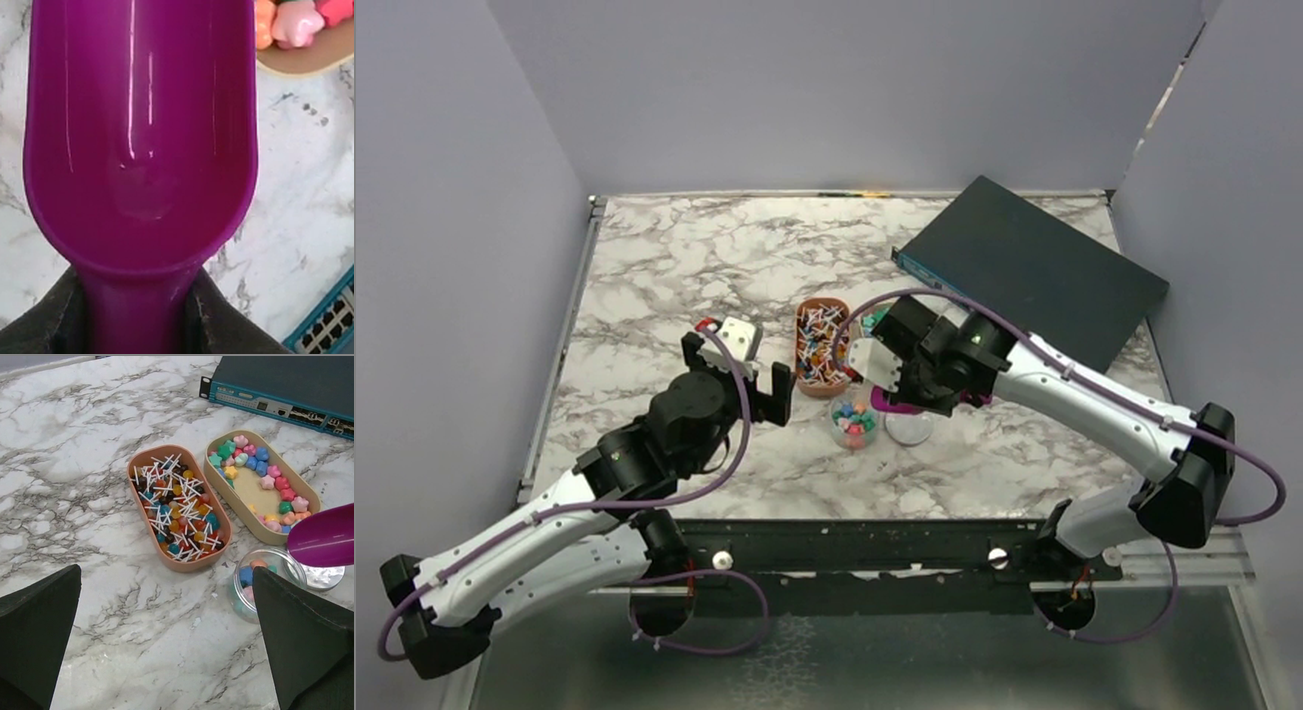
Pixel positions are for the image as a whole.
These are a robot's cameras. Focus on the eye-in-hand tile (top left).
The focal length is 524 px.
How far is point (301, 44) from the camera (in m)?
0.255
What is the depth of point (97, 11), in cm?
14.8
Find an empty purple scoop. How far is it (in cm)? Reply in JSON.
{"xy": [141, 76], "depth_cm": 14.9}
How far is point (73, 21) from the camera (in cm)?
14.5
